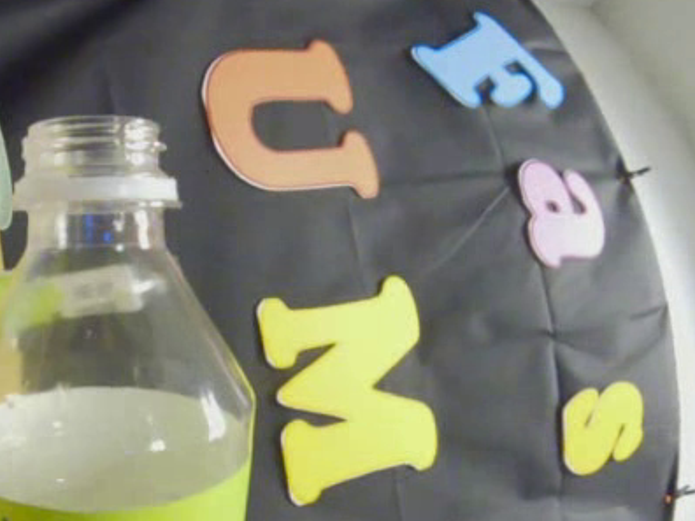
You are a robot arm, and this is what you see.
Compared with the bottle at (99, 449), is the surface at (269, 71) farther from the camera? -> yes
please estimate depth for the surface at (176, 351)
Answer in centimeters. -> I'd say 9.6 centimeters.
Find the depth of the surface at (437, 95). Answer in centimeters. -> Depth: 105.8 centimeters.
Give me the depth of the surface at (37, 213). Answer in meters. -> I'd estimate 0.094 meters.
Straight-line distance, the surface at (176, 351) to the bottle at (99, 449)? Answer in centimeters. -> Around 2.5 centimeters, point to point.
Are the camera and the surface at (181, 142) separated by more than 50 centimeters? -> yes
